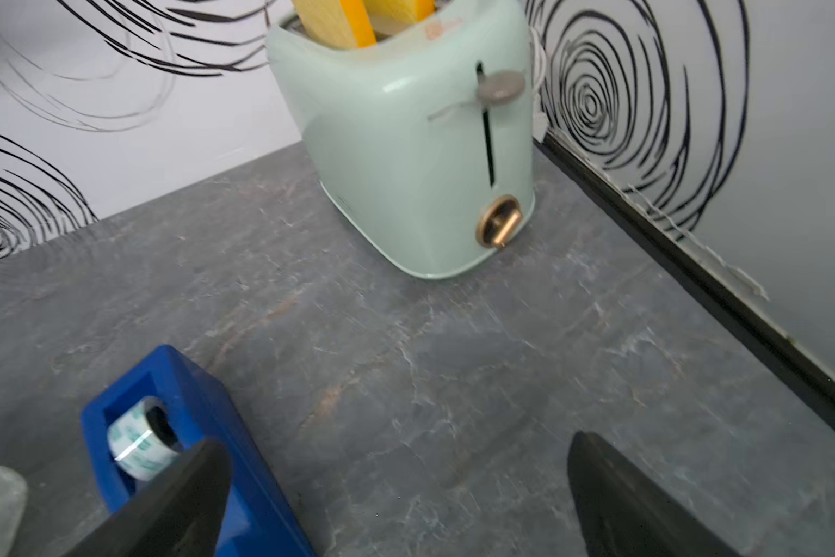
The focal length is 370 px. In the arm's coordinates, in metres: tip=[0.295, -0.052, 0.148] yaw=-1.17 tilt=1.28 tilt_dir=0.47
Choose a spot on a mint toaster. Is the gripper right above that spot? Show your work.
Mint toaster: at (412, 146)
Spot straight below the gripper: (464, 552)
Offset right in the picture ≈ 0.006 m, after correcting for the viewing angle (in raw pixels, the point is left of the landing spot)
Offset up in the picture ≈ 0.148 m
Picture right, in the arm's axes = (cos(yaw), sin(yaw)) = (cos(-1.17), sin(-1.17)) = (0.390, -0.921)
Picture up, in the arm's axes = (-sin(yaw), cos(yaw)) = (0.921, 0.390)
Move = offset right × picture right + offset up × picture up = 0.006 × (0.390, -0.921) + 0.148 × (0.921, 0.390) = (0.139, 0.052) m
Target = tip + move = (0.295, -0.052) + (0.139, 0.052) = (0.434, 0.000) m
Length of the move = √(0.139² + 0.052²) = 0.148 m
Lined up (within 0.02 m)? 0.148 ≥ 0.02, so no
